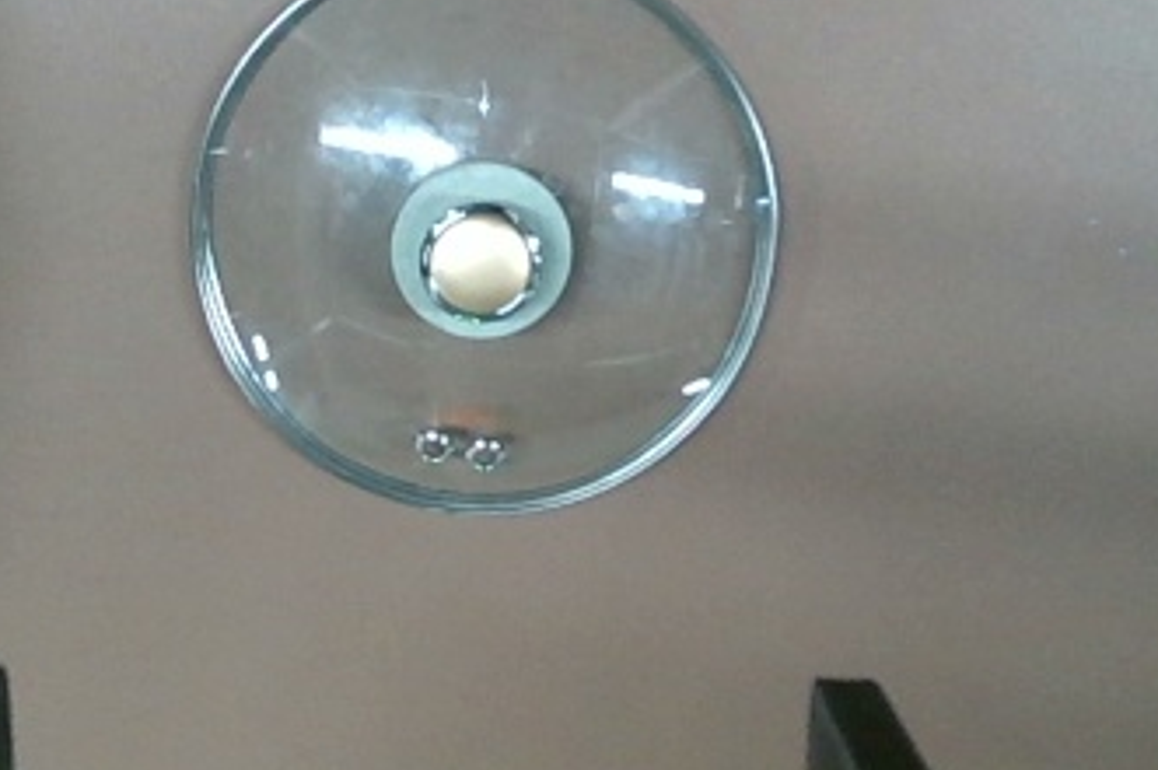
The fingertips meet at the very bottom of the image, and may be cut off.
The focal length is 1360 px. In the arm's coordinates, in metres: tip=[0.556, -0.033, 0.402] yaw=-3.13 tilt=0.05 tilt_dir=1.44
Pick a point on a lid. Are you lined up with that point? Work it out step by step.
Lid: at (491, 208)
Where the gripper would land: (476, 282)
Error right in the image ≈ 0.006 m
Error up in the image ≈ 0.027 m
Image right, in the arm's axes = (cos(yaw), sin(yaw)) = (cos(-3.13), sin(-3.13)) = (-1.000, -0.012)
Image up, in the arm's axes = (-sin(yaw), cos(yaw)) = (0.012, -1.000)
Move = error right · image right + error up · image up = 0.006 · (-1.000, -0.012) + 0.027 · (0.012, -1.000) = (-0.006, -0.027) m
Target = tip + move = (0.556, -0.033) + (-0.006, -0.027) = (0.550, -0.060) m
Distance to move = √((-0.006)² + (-0.027)²) = 0.028 m
Lined up (within 0.02 m)? 0.028 ≥ 0.02, so no
